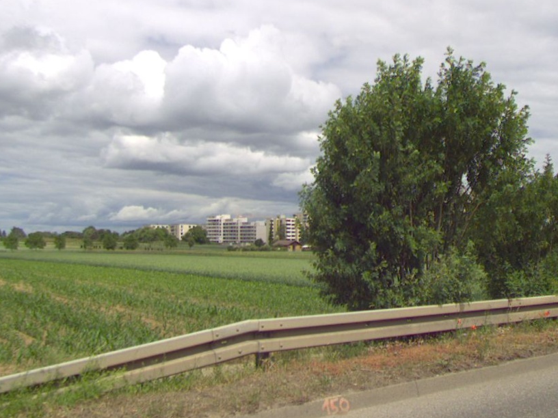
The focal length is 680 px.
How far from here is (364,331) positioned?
7.13 m

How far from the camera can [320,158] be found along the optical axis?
883 cm

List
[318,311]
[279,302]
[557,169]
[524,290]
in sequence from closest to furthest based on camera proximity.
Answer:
1. [318,311]
2. [524,290]
3. [557,169]
4. [279,302]

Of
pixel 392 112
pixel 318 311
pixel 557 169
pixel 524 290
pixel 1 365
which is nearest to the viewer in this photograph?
pixel 318 311

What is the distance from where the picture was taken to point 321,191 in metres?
8.19

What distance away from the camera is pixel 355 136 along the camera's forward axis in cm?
790

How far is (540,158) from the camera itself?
886cm

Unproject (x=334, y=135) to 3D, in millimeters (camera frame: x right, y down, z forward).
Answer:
(715, -898, 8614)

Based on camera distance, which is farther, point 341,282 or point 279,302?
point 279,302

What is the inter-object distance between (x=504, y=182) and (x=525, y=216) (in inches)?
103

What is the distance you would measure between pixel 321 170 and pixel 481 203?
2.17m

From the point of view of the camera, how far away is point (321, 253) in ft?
27.8

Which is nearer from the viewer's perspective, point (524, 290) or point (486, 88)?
point (486, 88)

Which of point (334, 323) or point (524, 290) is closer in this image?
point (334, 323)

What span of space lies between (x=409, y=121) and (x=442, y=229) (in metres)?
1.55

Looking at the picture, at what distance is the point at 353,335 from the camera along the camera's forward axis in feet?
23.1

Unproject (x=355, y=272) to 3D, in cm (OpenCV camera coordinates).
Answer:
(94, 74, 805)

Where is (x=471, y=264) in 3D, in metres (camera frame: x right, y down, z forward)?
(2.46, 0.68, 8.50)

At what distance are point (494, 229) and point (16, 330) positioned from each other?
13.3 meters

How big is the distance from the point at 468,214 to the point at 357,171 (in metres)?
1.94

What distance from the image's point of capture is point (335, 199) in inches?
346

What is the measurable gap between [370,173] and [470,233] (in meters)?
3.13

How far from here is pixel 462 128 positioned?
27.0 feet
